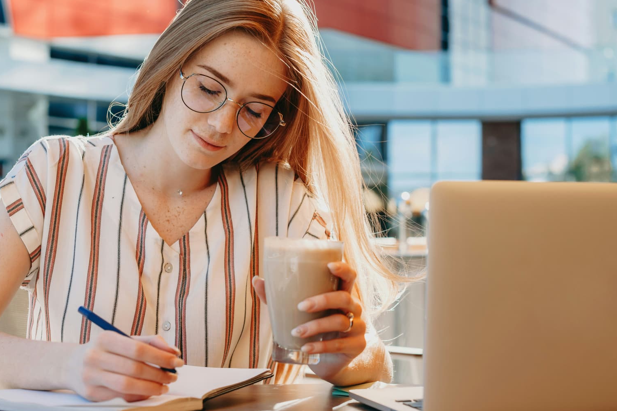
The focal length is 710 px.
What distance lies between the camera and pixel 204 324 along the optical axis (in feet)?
4.56

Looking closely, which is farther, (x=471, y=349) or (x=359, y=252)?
(x=359, y=252)

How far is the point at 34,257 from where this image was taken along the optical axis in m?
1.36

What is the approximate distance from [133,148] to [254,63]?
363 millimetres

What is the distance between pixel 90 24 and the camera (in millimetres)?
7055

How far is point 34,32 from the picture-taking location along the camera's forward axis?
7666 mm

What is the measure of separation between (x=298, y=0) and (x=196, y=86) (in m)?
0.39

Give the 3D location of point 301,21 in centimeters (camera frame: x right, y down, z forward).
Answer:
(-1, -39, 150)

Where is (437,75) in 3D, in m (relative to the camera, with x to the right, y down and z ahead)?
(2.61, -2.62, 14.25)

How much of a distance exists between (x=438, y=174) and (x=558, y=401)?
1480 centimetres

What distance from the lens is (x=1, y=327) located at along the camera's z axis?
1.72 metres

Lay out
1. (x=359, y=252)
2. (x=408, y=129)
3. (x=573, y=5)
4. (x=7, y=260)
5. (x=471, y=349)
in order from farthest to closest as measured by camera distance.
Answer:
(x=573, y=5) → (x=408, y=129) → (x=359, y=252) → (x=7, y=260) → (x=471, y=349)

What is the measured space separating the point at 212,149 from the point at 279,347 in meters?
0.53

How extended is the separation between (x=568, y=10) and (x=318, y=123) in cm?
1974

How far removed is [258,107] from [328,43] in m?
13.5

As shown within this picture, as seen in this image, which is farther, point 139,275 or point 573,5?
point 573,5

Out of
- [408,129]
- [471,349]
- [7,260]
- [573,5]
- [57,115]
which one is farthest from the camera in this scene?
[573,5]

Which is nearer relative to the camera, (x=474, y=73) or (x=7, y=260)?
(x=7, y=260)

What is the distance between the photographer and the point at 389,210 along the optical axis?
8.70 m

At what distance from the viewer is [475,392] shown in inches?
31.5

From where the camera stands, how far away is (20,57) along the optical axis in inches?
471

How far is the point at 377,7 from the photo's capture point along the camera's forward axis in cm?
1275

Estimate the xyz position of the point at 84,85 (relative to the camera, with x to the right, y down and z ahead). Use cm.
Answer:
(-385, -207, 1237)
